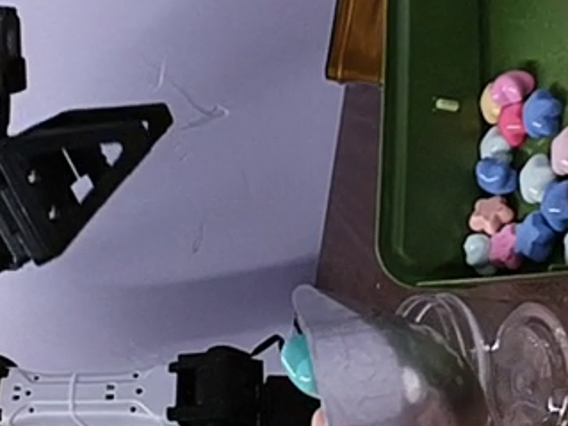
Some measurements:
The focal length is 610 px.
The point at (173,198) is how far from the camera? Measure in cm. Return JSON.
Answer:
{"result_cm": 72.5}
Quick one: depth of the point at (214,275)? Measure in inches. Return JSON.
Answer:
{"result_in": 29.7}
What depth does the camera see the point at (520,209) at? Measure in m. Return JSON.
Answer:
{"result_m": 0.291}
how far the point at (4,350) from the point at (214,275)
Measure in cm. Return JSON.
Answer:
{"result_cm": 30.4}
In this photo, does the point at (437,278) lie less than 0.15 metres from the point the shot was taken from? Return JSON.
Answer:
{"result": false}
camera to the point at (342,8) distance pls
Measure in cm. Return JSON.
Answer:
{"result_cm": 51.5}
